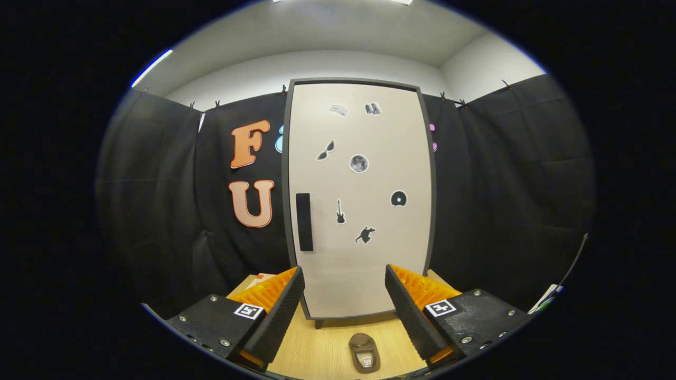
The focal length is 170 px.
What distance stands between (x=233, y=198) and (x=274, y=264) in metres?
0.519

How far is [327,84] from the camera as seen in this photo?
356 mm

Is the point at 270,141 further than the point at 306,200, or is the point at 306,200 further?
the point at 270,141

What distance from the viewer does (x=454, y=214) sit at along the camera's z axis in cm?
102.3

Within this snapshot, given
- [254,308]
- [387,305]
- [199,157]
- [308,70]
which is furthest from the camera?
[308,70]

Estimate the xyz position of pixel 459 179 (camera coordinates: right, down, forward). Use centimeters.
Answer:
(82.5, -14.3, 101.6)

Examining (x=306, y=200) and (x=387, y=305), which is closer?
(x=306, y=200)

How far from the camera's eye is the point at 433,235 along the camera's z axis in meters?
0.401

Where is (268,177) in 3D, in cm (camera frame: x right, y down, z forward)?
(-40.3, -12.0, 87.6)

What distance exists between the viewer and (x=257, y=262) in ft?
3.055

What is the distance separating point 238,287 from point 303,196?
0.799 m

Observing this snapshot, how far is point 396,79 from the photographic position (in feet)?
3.528

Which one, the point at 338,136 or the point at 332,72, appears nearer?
the point at 338,136

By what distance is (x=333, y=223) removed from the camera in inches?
14.87

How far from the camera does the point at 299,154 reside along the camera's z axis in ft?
1.192

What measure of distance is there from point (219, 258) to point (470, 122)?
6.795ft

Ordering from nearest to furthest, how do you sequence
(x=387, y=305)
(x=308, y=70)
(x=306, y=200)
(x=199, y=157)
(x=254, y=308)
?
(x=254, y=308) → (x=306, y=200) → (x=387, y=305) → (x=199, y=157) → (x=308, y=70)

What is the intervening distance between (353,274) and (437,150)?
1.049m

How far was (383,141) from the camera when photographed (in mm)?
377

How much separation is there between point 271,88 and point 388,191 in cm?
118.5

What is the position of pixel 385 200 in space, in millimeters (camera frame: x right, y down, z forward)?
(98, 9, 384)

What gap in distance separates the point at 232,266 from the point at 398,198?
44.03 inches

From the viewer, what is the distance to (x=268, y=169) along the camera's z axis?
873mm
